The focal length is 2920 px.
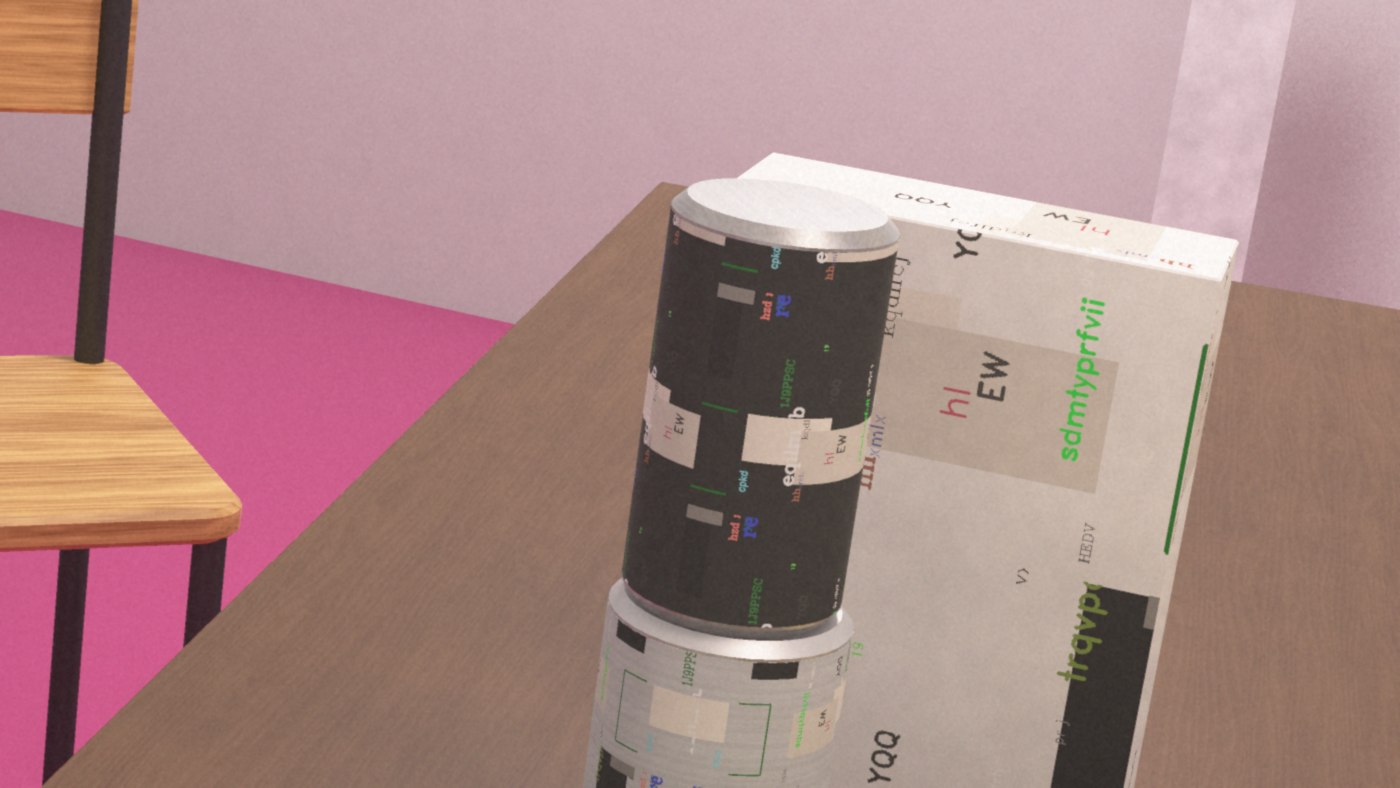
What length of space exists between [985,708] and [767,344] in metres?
0.22

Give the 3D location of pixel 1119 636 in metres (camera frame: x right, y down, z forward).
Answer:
(0.138, 0.080, 0.963)

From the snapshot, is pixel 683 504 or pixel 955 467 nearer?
pixel 683 504

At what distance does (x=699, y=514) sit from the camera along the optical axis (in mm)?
831

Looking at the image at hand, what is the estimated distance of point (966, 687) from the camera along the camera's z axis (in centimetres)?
98.2

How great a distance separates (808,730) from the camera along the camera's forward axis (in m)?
0.86

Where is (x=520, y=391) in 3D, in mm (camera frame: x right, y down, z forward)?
(-87, -1, 1416)

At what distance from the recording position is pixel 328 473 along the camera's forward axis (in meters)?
3.88

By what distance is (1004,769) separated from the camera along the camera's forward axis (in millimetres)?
986

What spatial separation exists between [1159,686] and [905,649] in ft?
0.67

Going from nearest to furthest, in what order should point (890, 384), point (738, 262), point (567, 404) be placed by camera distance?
point (738, 262) < point (890, 384) < point (567, 404)

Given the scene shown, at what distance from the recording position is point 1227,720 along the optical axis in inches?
44.46

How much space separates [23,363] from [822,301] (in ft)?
6.42

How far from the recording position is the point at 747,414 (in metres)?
0.82

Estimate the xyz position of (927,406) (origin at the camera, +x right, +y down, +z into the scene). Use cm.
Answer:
(7.5, 0.4, 96.1)

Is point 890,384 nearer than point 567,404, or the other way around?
point 890,384

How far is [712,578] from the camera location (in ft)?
2.74

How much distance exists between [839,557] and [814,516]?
0.02 metres

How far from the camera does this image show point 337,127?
4.70 m

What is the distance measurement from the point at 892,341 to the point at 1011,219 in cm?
5.8

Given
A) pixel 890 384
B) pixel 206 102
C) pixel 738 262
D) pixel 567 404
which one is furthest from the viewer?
pixel 206 102

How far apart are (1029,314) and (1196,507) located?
46.4 centimetres
